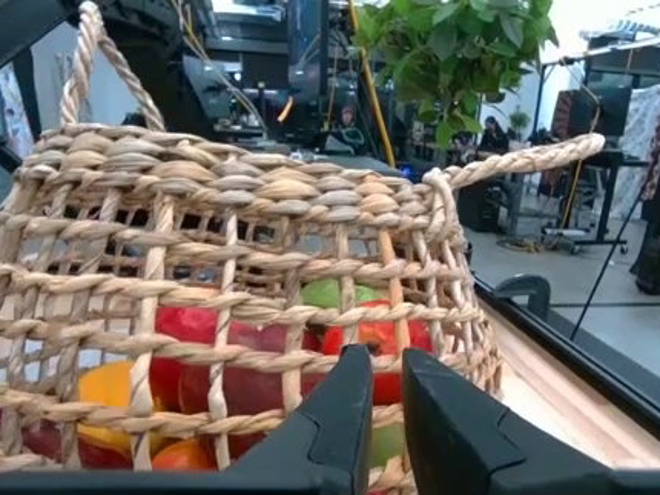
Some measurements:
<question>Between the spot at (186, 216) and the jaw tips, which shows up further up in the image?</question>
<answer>the spot at (186, 216)</answer>
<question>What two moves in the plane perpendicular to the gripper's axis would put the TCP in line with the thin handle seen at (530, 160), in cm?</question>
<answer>right: 9.3 and up: 2.0</answer>
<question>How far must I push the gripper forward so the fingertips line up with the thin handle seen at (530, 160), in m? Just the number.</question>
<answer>0.189</answer>
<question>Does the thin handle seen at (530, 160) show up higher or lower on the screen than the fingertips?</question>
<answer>higher</answer>
